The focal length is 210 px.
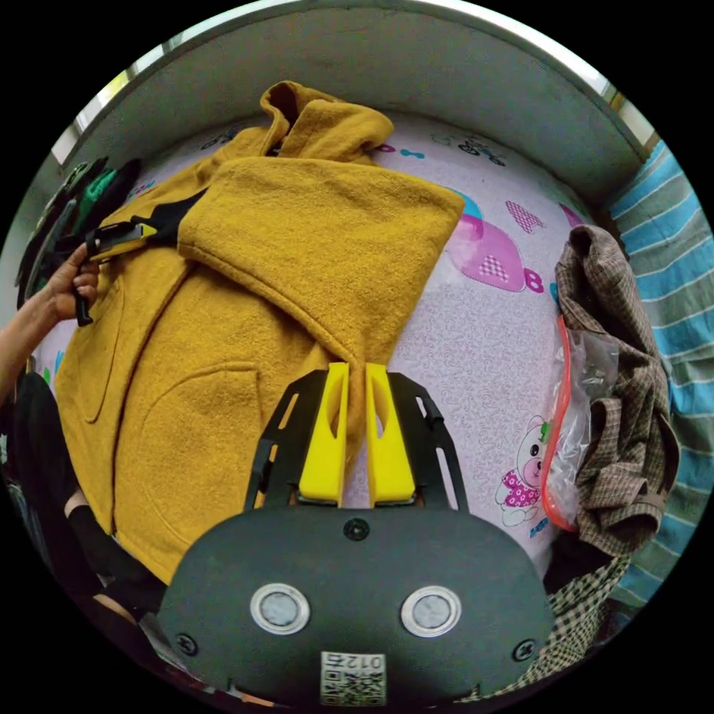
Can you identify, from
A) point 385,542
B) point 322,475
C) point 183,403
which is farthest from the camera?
point 183,403

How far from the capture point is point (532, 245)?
19.9cm

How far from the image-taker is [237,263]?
0.448 feet

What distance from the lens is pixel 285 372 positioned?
5.75 inches

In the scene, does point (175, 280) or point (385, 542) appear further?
point (175, 280)

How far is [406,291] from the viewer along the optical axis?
14.7 centimetres

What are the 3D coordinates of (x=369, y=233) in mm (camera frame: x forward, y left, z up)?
(148, -10, 95)

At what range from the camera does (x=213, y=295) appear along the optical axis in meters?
0.15

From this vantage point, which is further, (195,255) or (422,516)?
(195,255)

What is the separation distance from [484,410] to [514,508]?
0.10 m

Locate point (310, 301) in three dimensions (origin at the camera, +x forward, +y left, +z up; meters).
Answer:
(0.136, 0.031, 0.037)

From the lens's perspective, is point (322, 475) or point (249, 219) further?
point (249, 219)

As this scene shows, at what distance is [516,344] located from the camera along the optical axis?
165mm

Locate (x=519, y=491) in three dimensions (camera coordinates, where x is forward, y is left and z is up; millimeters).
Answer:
(136, -149, -122)

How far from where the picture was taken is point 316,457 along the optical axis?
0.216ft

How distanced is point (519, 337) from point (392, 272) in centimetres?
13.7

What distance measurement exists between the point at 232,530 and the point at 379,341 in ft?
0.42

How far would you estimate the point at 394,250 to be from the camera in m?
0.15

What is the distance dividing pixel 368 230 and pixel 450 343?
0.11 m

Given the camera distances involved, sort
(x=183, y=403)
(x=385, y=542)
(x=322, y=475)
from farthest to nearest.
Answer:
1. (x=183, y=403)
2. (x=322, y=475)
3. (x=385, y=542)

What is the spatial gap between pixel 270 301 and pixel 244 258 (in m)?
0.04

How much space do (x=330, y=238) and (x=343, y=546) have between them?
0.567ft

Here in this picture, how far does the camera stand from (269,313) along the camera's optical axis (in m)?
0.15
